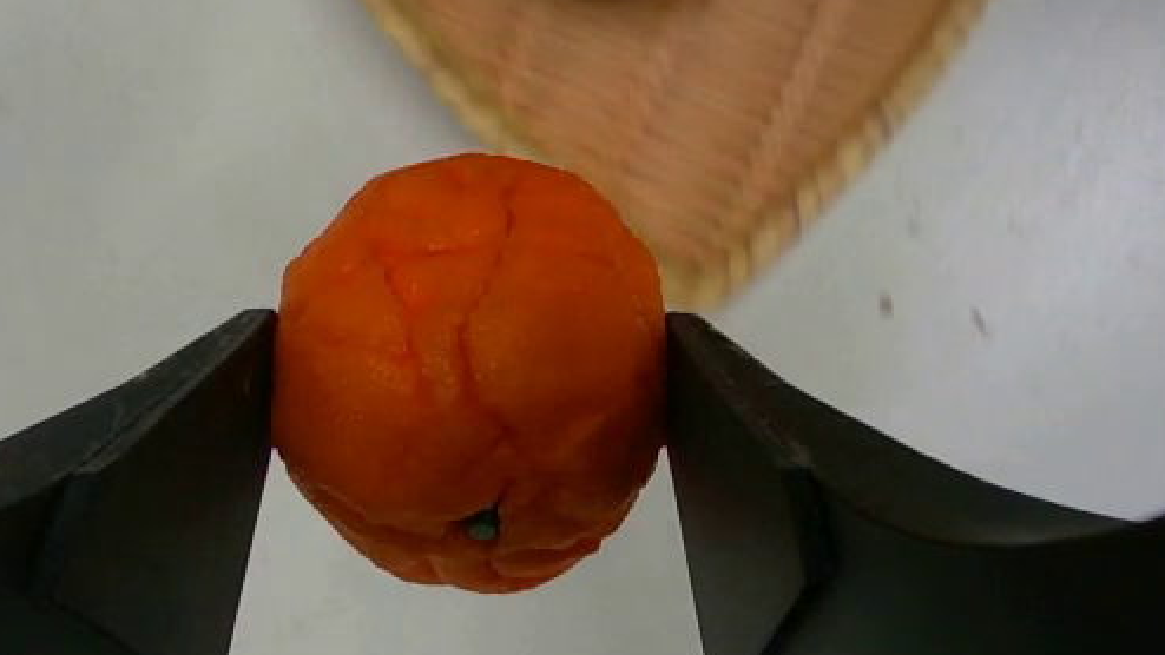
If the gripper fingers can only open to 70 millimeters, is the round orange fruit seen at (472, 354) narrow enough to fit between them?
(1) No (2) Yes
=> 2
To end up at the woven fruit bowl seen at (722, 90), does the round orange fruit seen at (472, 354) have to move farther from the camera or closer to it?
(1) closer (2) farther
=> 2
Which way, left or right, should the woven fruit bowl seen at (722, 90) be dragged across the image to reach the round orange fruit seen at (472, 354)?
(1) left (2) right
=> 1
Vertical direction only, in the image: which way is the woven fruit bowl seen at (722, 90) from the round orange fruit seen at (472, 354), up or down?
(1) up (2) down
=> 1
